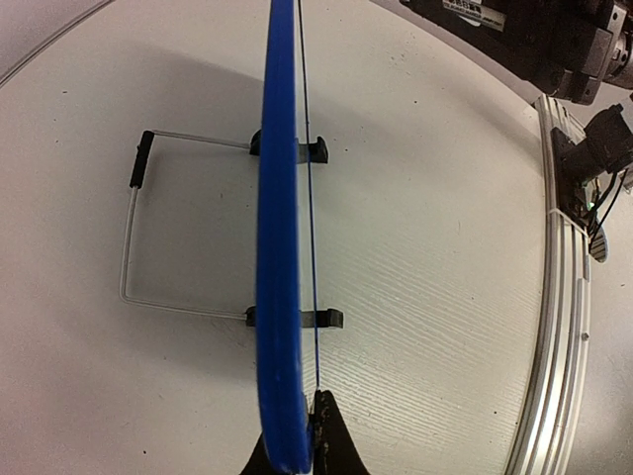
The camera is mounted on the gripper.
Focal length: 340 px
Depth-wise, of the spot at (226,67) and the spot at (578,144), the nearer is the spot at (226,67).
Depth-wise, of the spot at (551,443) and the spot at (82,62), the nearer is the spot at (551,443).
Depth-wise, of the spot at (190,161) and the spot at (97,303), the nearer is the spot at (97,303).
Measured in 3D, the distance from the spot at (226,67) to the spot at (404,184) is 23.9 centimetres.
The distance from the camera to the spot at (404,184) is 34.5 centimetres.
